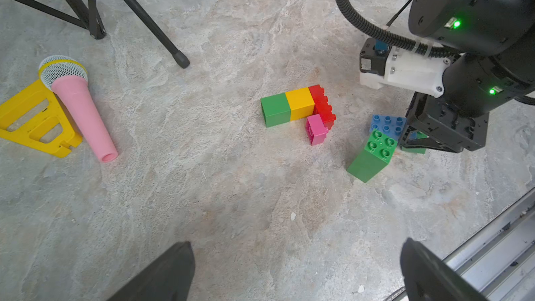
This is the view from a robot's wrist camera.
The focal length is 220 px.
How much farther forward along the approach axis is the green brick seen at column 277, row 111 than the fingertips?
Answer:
approx. 0.232 m
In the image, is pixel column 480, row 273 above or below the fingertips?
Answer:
below
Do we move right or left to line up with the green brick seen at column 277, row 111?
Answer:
left
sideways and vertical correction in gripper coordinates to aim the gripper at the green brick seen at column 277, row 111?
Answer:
left: 0.030 m / down: 0.044 m
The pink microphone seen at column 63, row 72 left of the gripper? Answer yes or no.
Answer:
yes
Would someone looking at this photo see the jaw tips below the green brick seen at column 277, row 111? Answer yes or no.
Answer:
yes
